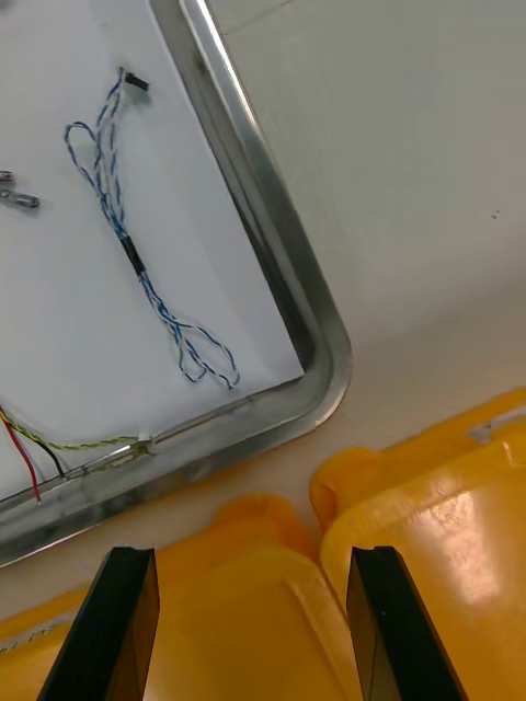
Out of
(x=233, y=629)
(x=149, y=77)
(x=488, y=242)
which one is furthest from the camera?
(x=233, y=629)

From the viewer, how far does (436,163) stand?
0.749ft

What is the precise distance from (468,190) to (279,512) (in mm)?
204

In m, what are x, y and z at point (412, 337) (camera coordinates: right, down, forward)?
(0.089, -0.007, 0.243)

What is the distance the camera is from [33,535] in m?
0.223

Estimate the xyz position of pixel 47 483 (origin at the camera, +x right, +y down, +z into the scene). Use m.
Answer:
(-0.116, 0.075, 0.243)

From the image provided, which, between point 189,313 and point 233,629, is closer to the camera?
point 189,313

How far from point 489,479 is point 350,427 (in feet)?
0.262

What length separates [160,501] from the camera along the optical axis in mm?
251

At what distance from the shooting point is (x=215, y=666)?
268mm

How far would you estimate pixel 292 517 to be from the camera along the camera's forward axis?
9.75 inches

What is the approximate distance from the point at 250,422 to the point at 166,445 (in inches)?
1.97

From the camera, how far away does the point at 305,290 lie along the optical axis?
206 millimetres

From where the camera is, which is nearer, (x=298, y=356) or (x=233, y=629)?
(x=298, y=356)

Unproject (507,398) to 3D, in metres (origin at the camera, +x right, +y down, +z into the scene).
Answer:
(0.146, 0.028, 0.247)

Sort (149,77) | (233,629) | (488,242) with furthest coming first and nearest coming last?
(233,629), (488,242), (149,77)

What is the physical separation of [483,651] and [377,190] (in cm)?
29.4

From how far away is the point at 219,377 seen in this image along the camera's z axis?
0.238 meters

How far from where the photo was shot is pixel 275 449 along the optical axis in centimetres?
24.9

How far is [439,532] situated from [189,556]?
0.499ft

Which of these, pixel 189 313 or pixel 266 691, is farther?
pixel 266 691

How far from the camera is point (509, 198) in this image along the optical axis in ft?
0.765

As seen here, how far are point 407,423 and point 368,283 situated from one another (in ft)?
0.277
